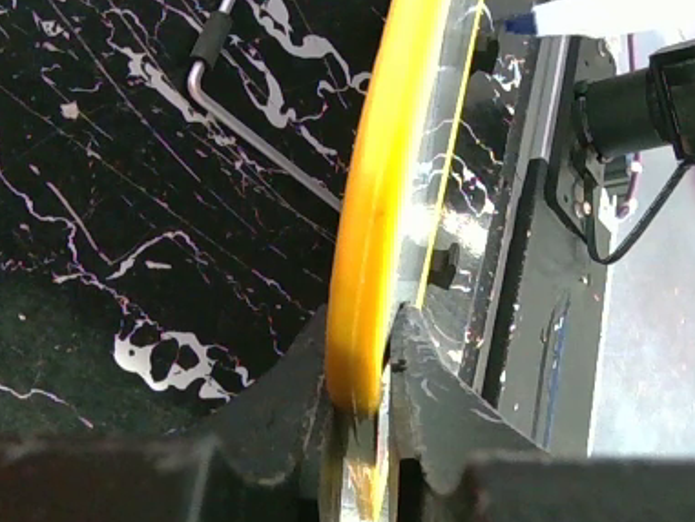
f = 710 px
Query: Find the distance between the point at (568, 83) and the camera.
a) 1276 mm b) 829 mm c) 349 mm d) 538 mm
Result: d)
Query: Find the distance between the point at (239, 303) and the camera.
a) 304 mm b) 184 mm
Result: a)
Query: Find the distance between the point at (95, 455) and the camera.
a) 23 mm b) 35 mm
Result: b)
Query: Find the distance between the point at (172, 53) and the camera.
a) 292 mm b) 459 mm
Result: a)
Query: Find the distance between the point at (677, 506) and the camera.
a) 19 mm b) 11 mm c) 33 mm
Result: c)
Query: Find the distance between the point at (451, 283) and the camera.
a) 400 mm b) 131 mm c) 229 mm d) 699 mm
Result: a)
